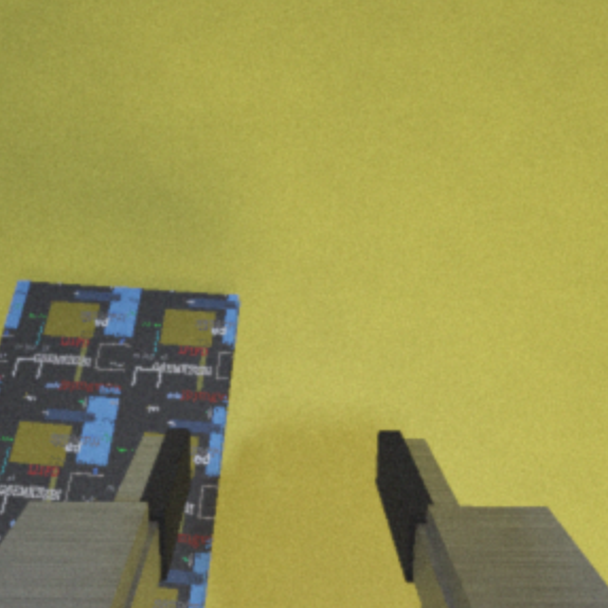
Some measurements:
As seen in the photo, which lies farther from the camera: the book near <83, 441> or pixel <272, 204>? pixel <272, 204>
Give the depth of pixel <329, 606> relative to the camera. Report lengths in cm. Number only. 24.2
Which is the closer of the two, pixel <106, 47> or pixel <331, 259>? pixel <331, 259>
